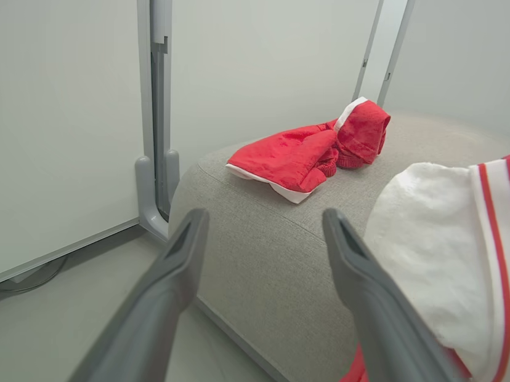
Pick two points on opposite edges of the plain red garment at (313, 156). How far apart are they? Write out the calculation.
Physical span ~ 19.3 cm
Edge pixels: (257, 180), (385, 127)
Apparent span = sqrt((385 - 257)**2 + (180 - 127)**2) = 139 px
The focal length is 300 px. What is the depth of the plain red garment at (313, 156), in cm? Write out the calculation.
Distance = focal length * physical span / apparent span = 300 * 19.3 / 139 = 41.7 cm
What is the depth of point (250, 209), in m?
0.408
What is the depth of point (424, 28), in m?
1.174
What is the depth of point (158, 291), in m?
0.072
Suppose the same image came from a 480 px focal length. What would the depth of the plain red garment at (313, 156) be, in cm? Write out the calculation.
Distance = focal length * physical span / apparent span = 480 * 19.3 / 139 = 66.6 cm
